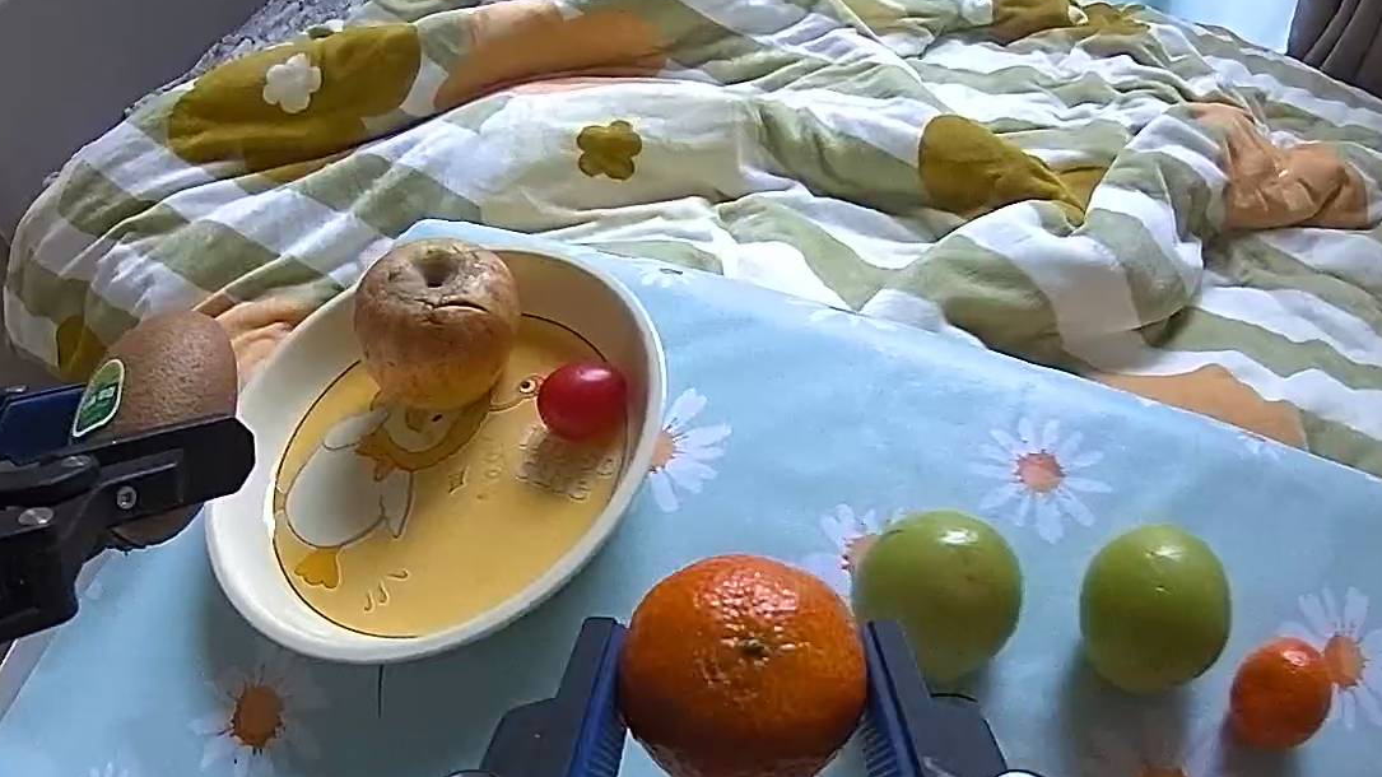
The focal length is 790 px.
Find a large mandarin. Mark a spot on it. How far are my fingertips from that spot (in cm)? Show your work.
Where the fingertips would meet: at (741, 663), depth ~ 12.9 cm
Large mandarin: at (740, 671), depth ~ 10.0 cm
Forward = object depth - fingertip depth = 10.0 - 12.9 = -2.9 cm
Right of the fingertips ~ 0.0 cm
Down from the fingertips ~ -0.7 cm
Distance = sqrt(forward**2 + right**2 + down**2) = sqrt((-2.9)**2 + 0.0**2 + (-0.7)**2) = 3.0 cm
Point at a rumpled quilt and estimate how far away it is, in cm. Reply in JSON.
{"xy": [861, 124], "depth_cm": 68.4}
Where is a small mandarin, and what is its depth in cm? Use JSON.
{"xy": [1278, 693], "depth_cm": 19.5}
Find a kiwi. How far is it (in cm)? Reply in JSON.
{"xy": [175, 368], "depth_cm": 15.0}
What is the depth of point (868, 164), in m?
0.67
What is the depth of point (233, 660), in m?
0.26
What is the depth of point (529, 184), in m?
0.71
